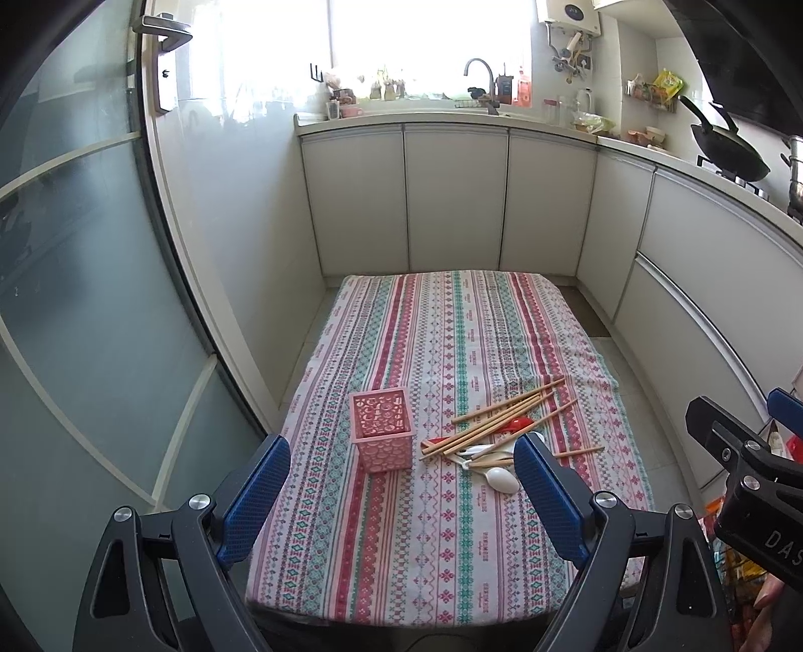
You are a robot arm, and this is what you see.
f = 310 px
If you kept only the pixel columns with index above width / 2, would the chopstick at (558, 381) still be visible?
yes
Would it be wrong to say the chopstick at (558, 381) is in the left half of the picture?
yes
